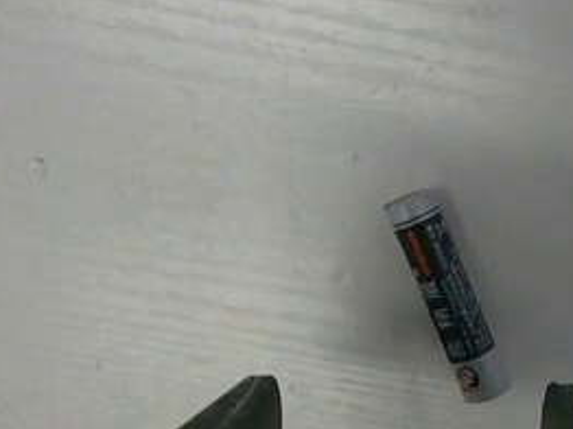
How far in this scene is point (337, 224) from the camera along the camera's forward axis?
0.172 m

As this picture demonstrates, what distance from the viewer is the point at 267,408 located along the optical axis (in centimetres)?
13.5

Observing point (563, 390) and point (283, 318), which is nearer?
point (563, 390)

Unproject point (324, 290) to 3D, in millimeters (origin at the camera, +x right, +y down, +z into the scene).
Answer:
(8, 15, 176)

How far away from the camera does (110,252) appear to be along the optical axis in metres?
0.186

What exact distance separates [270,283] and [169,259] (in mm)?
22

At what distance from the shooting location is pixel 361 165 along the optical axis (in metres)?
0.168

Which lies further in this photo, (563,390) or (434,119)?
(434,119)

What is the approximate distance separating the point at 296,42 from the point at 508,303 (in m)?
0.064

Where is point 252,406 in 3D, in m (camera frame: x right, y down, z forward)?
(-0.005, 0.028, 0.125)

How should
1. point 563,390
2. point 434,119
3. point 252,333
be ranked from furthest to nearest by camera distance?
point 252,333, point 434,119, point 563,390

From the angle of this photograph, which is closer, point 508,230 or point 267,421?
point 267,421

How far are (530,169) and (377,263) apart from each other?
3.5 centimetres

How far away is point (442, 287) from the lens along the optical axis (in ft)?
0.533

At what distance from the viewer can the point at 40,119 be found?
0.183 m

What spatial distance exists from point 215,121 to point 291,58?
0.020m

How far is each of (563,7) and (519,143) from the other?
0.025 metres

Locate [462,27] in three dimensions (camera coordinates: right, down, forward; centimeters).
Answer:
(3.2, -3.4, 15.7)

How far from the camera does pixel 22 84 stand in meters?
0.182

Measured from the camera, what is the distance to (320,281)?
0.576ft

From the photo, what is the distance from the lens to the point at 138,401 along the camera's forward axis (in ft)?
0.634

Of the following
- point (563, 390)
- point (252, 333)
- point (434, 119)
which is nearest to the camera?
point (563, 390)

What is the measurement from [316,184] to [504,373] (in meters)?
0.053
